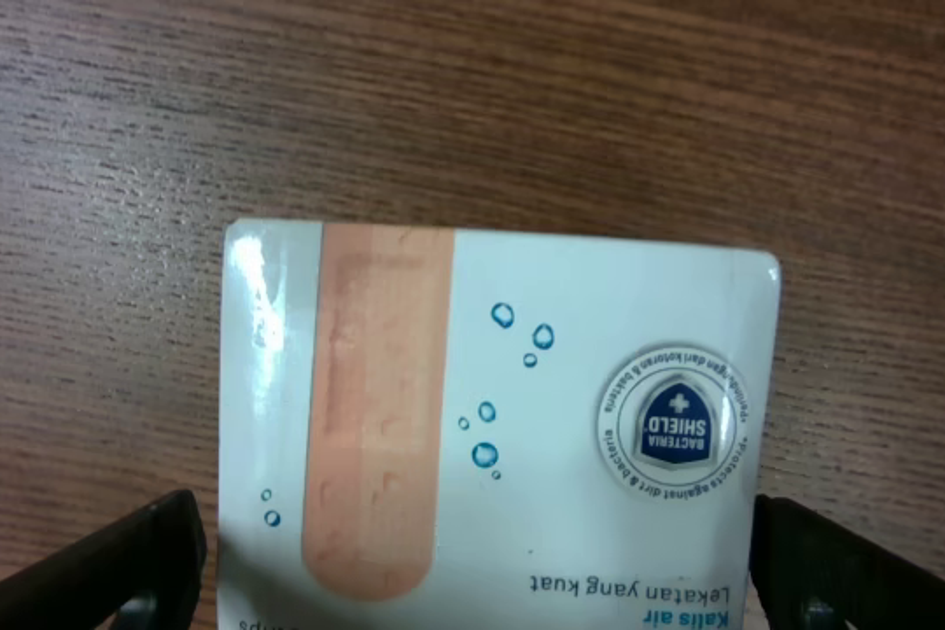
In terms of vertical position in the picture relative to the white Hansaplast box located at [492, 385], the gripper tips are further down.
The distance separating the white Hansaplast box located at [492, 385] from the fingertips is 3 cm.
